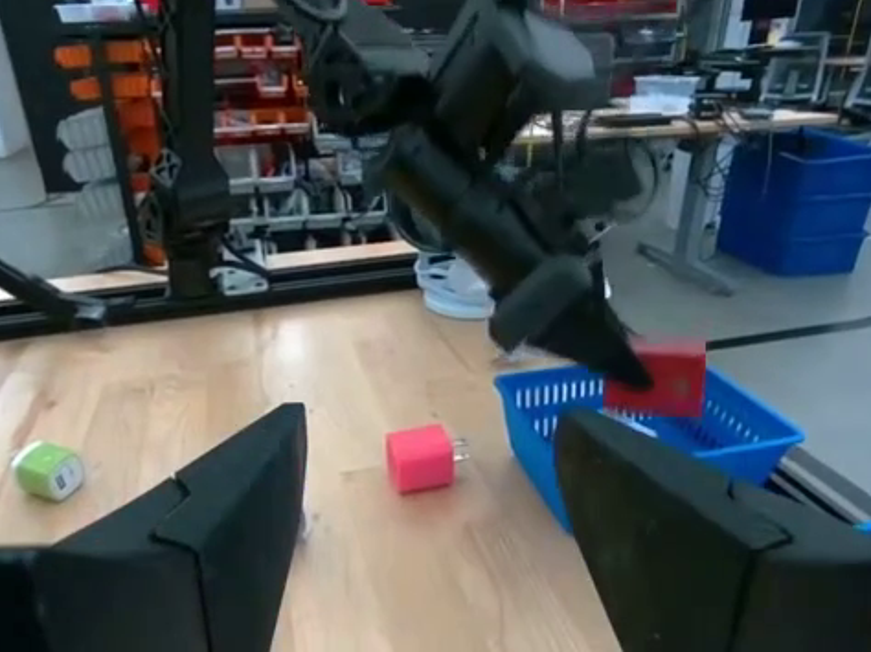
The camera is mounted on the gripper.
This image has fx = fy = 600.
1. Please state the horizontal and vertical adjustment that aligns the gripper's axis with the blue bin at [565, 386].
12.8 centimetres right / 13.8 centimetres down
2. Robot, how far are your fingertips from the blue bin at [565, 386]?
About 34.3 centimetres
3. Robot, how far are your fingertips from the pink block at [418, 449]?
About 28.9 centimetres
